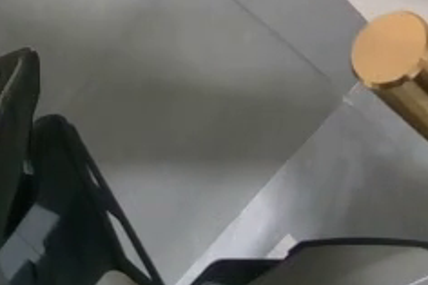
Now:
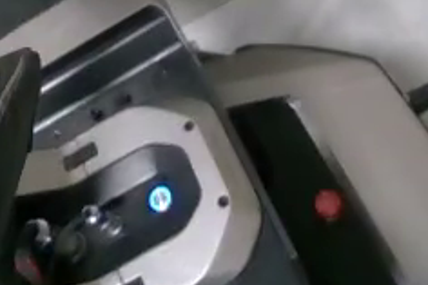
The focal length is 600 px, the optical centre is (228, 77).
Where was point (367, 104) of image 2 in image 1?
out of view
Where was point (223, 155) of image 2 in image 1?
out of view
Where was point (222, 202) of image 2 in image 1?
out of view
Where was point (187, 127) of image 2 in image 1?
out of view
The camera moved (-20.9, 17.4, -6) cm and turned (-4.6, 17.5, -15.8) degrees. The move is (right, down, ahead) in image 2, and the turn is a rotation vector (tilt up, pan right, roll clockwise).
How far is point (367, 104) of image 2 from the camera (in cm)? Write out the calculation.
Same point in image 1: out of view, so can't triangulate
Depth by eye ≈ 71.3 cm
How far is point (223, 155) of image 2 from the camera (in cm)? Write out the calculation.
Same point in image 1: out of view, so can't triangulate
Depth by eye ≈ 46.0 cm
